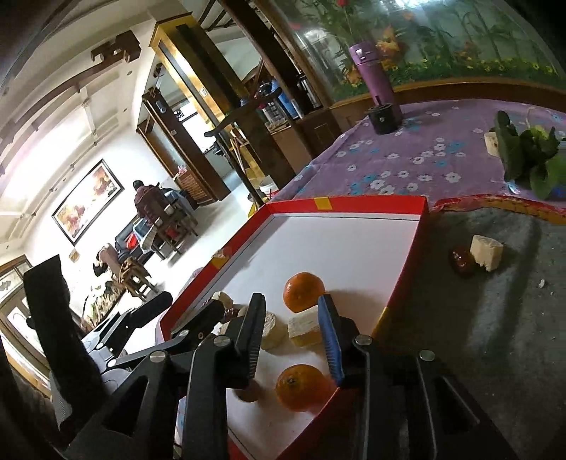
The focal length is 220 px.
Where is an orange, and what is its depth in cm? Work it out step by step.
Position in the image: (303, 289)
Endpoints: (283, 300), (322, 282)
Size in the image = sqrt((322 - 283)^2 + (300 - 282)^2) = 43 px
Real size ≈ 3.4 cm
Distance = focal length * real size / size in the image = 220 * 3.4 / 43 = 17.4 cm
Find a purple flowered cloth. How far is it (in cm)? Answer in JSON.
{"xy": [437, 157], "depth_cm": 25.9}
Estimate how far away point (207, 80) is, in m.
1.569
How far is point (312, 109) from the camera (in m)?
1.408
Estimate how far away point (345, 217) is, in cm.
25.9
